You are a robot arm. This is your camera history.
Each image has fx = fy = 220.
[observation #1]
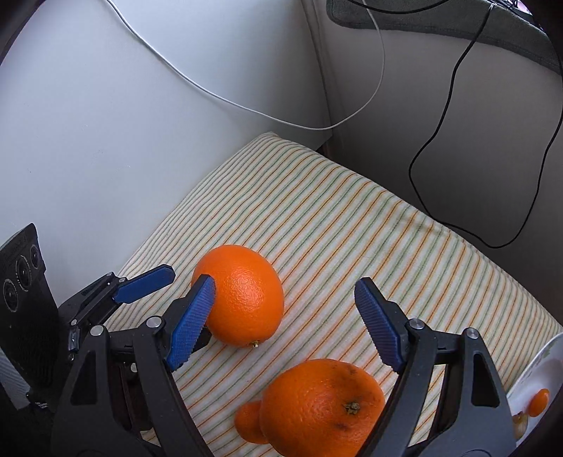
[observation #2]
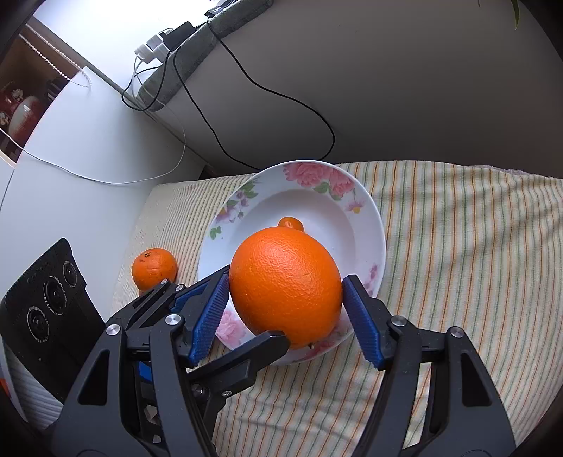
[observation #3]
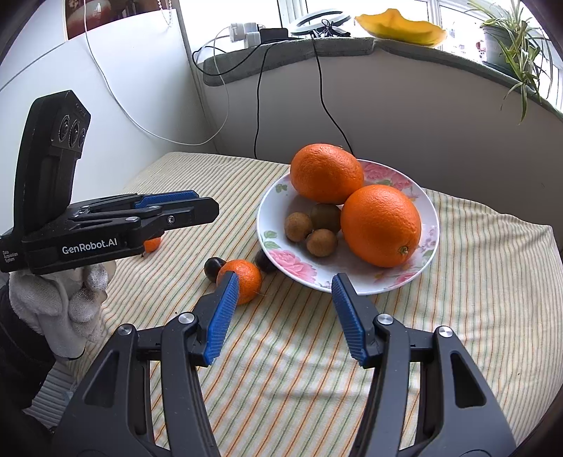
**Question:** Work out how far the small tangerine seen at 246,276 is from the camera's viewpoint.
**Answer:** Looks like 16.2 cm.

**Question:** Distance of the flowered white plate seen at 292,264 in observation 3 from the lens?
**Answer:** Estimated at 16.9 cm.

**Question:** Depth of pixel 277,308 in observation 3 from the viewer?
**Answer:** Roughly 17.2 cm from the viewpoint.

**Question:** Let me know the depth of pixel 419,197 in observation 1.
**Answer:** Close to 34.6 cm.

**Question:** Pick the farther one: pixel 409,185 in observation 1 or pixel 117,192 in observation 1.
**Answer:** Pixel 409,185 in observation 1 sits farther back.

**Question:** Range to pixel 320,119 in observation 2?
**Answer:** It's 36.1 cm away.

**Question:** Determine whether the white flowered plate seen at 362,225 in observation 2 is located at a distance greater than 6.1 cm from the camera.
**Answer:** yep

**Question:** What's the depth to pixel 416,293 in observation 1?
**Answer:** Pixel 416,293 in observation 1 sits about 13.1 cm away.

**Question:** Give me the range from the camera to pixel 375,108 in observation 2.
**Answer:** Approximately 29.7 cm.

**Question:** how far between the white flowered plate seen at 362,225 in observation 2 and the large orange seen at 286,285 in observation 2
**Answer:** roughly 7.9 cm

